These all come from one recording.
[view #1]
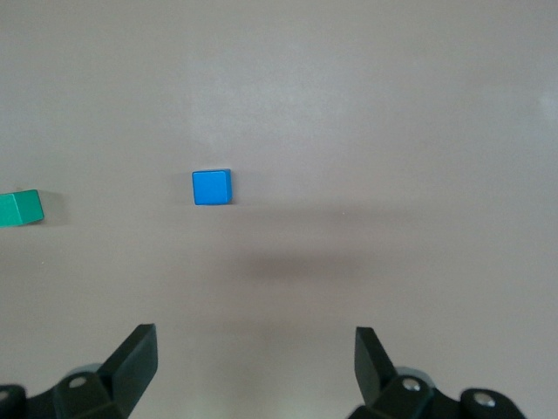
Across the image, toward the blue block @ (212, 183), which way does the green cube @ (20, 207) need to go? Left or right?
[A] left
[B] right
B
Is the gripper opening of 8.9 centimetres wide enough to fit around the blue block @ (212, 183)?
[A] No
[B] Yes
B
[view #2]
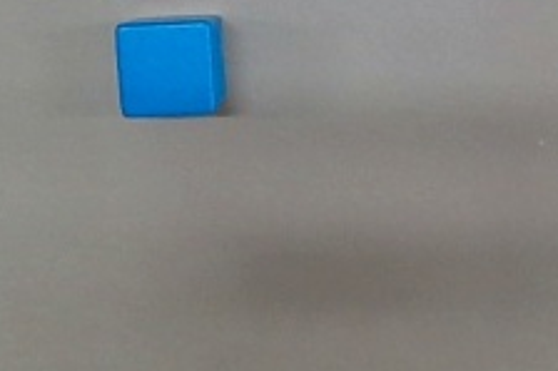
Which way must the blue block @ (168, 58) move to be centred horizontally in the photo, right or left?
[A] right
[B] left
A
